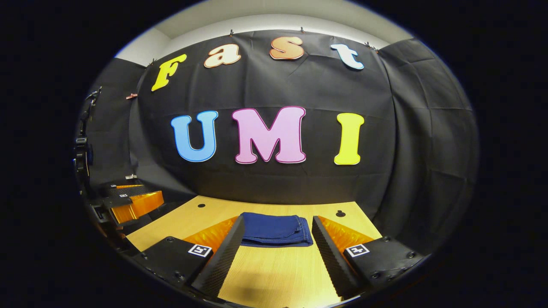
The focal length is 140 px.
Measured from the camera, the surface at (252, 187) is 28in away.
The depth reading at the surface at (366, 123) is 22in.
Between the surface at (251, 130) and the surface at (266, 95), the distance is 8in.
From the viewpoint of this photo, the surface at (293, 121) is 23in away.
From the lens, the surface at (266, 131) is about 23in away.
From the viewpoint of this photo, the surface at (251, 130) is 23in away.
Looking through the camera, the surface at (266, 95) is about 21in away.
